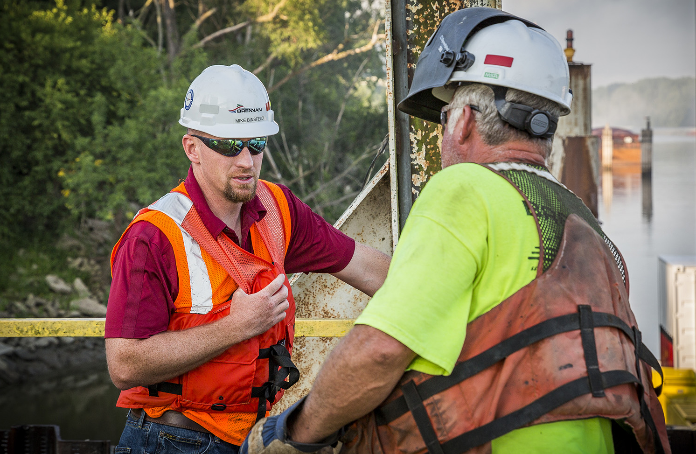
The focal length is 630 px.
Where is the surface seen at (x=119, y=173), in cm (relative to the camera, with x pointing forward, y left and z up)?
(1878, 672, 158)

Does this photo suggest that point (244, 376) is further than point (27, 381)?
No

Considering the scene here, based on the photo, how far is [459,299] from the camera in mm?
1366

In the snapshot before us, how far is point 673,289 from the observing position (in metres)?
9.01

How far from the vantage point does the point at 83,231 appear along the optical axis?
889 inches

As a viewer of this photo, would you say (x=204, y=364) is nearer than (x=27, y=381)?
Yes

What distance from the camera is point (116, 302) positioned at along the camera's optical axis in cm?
190

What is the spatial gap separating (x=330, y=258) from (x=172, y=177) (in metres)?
17.6

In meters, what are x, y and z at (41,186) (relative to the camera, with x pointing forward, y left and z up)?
(22.09, 10.59, 1.39)

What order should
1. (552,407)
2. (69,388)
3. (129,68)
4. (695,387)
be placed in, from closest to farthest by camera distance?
(552,407), (695,387), (69,388), (129,68)

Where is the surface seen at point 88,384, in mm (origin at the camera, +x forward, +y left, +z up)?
(16914, 6812, -4142)

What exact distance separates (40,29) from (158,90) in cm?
512

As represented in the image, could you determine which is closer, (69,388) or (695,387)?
(695,387)

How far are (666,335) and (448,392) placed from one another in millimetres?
9432

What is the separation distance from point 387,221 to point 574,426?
2024mm

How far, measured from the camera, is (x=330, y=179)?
22340 mm

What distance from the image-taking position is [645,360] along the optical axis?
1645 millimetres

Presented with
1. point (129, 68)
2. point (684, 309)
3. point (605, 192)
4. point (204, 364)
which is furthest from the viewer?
point (605, 192)

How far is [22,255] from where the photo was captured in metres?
21.5

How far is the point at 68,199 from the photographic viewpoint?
66.5 feet

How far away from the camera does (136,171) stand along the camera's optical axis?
18.6m

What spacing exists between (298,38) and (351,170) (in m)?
4.95

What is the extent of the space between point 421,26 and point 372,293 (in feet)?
4.00
